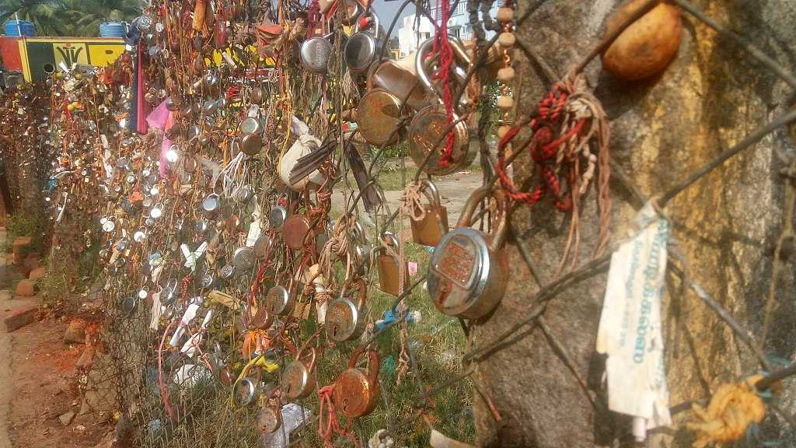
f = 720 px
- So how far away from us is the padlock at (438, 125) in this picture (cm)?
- ~60.8cm
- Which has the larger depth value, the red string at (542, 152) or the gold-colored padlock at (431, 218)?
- the gold-colored padlock
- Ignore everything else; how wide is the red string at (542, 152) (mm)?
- ~49mm
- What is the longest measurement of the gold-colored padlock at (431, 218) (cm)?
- ~5.7cm
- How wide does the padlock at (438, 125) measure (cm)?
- ~4.9cm
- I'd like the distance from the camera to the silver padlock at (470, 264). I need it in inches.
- ~20.3in
